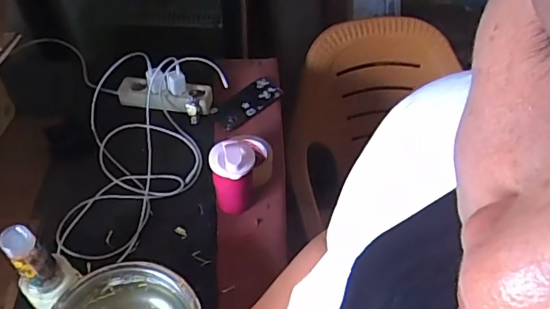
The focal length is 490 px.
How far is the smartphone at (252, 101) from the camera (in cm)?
109.4
